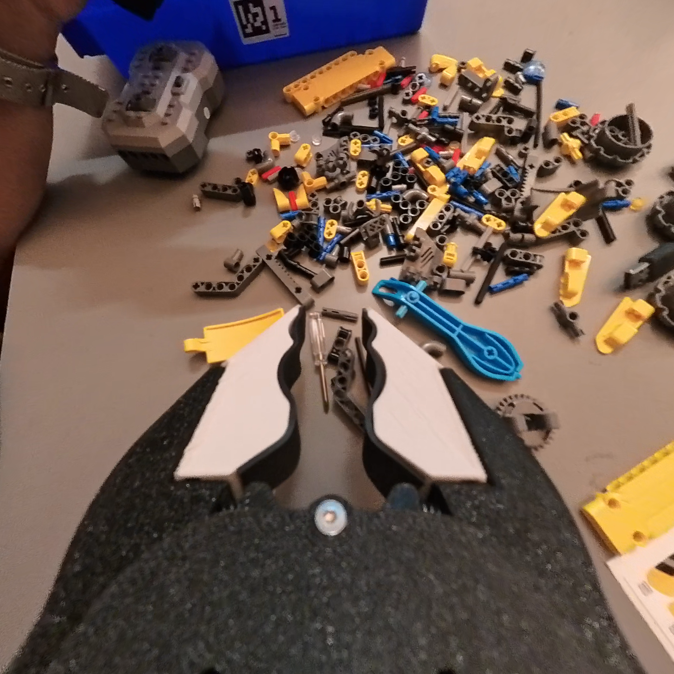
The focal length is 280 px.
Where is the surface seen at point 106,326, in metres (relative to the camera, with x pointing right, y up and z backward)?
(-0.156, 0.007, -0.191)

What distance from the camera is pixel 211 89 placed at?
21.9 cm

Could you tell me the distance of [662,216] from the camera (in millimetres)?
181

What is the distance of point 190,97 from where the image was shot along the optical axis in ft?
0.67

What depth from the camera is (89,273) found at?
203 mm

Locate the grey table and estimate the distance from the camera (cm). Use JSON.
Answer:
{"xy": [109, 328], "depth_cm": 19.0}

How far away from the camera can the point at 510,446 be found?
69mm

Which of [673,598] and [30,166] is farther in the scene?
[30,166]

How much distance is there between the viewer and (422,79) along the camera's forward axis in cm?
22.8

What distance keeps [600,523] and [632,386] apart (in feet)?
0.26

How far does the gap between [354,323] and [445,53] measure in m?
0.26

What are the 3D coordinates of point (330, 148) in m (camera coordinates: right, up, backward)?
(-0.005, 0.146, -0.221)

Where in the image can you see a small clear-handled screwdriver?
[318, 359]

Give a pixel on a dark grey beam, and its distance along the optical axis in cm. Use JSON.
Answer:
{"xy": [344, 379], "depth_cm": 16.5}

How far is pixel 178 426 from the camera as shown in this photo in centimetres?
7.3

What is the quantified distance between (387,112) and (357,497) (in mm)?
282

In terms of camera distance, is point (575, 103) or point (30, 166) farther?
point (575, 103)

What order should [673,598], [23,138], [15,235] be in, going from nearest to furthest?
1. [673,598]
2. [23,138]
3. [15,235]

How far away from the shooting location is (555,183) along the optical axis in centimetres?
20.2

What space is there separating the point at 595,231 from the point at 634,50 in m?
0.18
